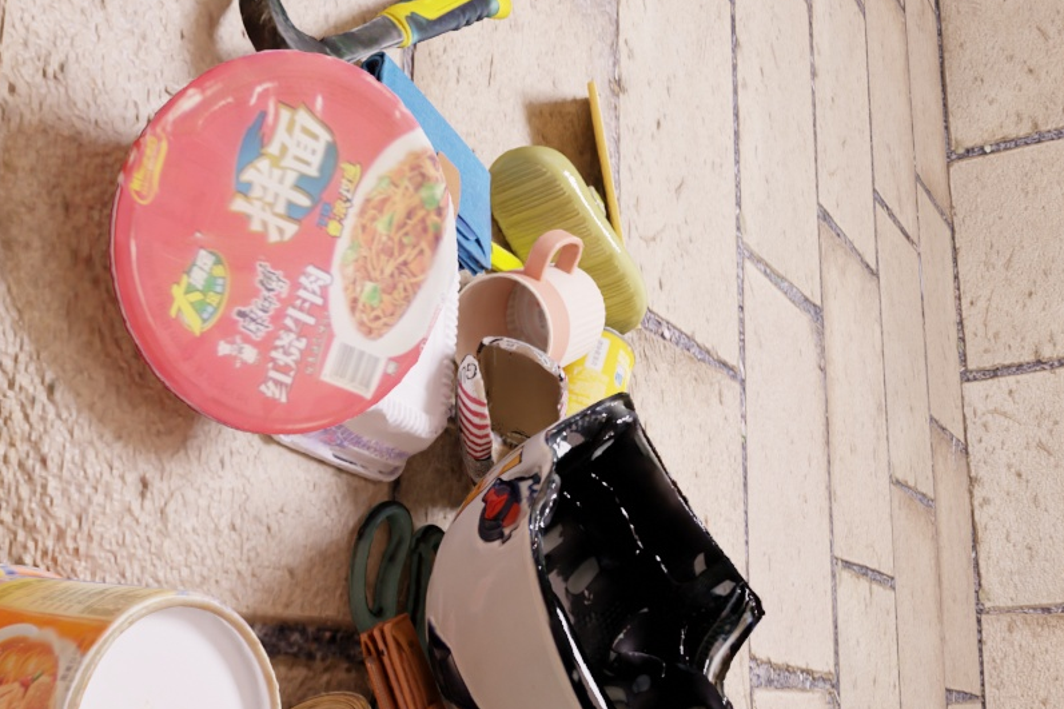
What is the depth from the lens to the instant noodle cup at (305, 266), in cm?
63.9
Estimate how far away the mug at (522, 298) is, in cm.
89.5
